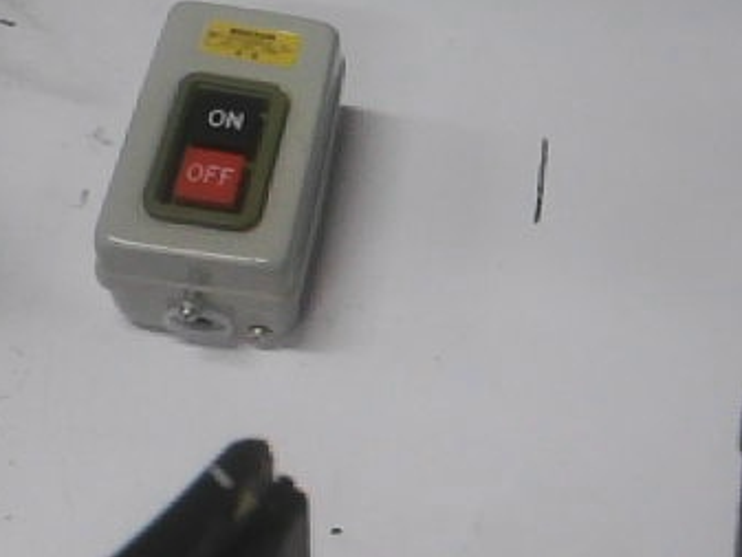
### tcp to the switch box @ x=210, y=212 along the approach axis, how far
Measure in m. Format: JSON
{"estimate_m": 0.189}

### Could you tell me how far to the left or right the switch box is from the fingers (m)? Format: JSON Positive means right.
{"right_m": -0.085}

